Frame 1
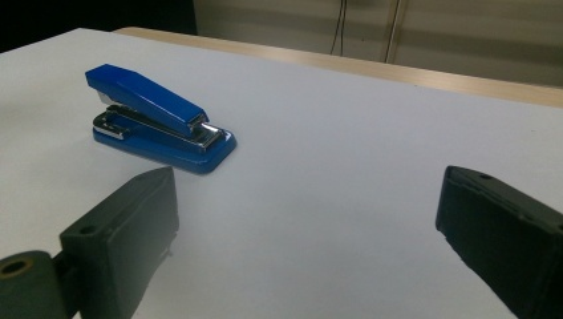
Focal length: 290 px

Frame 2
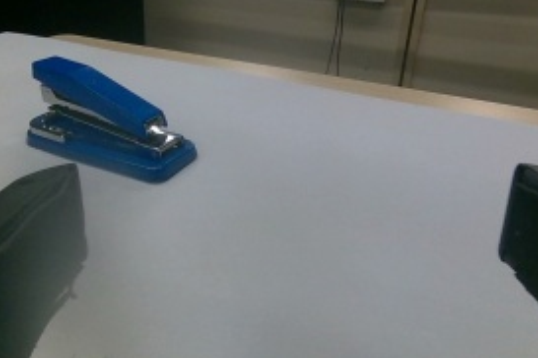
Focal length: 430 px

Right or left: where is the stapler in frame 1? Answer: Left.
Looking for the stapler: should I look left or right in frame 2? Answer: Left.
